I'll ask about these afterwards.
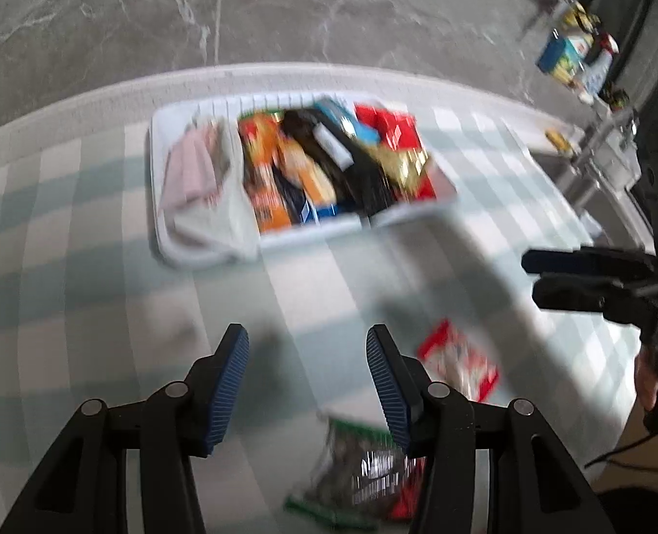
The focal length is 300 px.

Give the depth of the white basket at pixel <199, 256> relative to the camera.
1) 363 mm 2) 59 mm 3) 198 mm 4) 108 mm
3
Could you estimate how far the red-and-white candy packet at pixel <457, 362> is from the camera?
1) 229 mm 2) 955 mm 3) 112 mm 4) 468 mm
1
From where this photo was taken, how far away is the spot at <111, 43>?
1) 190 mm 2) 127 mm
1
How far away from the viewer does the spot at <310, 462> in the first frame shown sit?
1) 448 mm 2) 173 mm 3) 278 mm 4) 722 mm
2
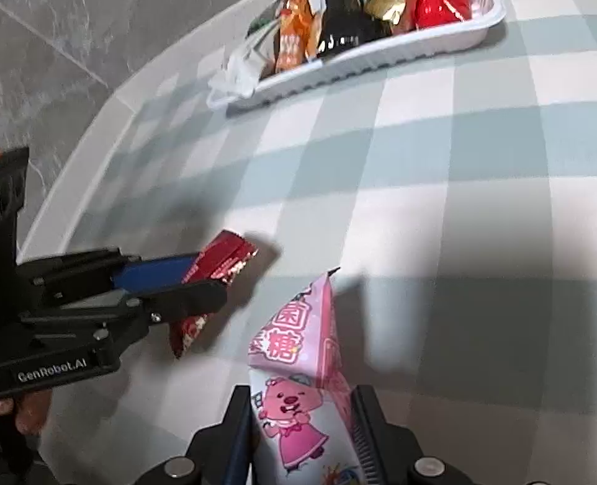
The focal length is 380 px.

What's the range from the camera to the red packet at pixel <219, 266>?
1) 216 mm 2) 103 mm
1
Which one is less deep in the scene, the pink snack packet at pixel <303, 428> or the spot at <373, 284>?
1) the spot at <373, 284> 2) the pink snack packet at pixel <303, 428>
2
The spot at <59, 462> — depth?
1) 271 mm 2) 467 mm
1
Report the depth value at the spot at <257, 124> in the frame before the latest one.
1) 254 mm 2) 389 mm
1
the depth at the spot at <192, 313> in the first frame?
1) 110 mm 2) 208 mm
2
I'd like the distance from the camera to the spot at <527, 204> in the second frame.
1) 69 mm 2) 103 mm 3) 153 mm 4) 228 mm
3
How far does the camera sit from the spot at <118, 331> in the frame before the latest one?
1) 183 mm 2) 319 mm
1
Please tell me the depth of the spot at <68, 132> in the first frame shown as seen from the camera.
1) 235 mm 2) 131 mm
1
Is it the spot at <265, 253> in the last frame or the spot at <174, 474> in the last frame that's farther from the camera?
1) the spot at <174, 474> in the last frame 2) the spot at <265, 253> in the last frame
2
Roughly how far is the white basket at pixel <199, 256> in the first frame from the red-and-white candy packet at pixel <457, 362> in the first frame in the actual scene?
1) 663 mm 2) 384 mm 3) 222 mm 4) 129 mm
3
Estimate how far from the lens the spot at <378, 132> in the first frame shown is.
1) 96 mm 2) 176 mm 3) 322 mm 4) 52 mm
3
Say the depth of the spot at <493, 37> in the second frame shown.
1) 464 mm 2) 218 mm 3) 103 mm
2
